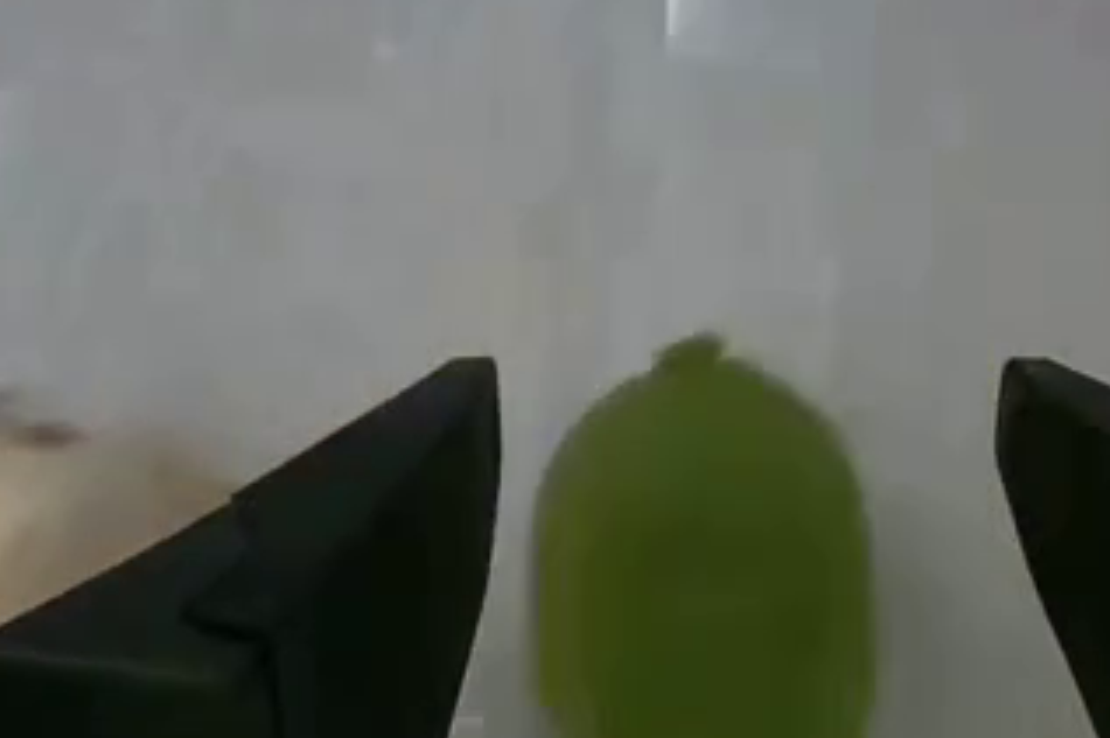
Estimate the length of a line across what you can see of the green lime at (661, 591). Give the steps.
Real size ≈ 4.3 cm
Opposite edges: (537, 591), (873, 591)
Apparent size = 873 − 537 = 336 px
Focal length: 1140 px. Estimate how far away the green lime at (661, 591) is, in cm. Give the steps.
Depth = focal length × real size ÷ apparent size = 1140 × 4.3 ÷ 336 = 14.6 cm
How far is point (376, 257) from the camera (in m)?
0.16
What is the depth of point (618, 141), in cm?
16.7
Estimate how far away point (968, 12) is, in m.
0.17
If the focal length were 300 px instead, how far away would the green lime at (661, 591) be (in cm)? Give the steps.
Depth = focal length × real size ÷ apparent size = 300 × 4.3 ÷ 336 = 3.8 cm
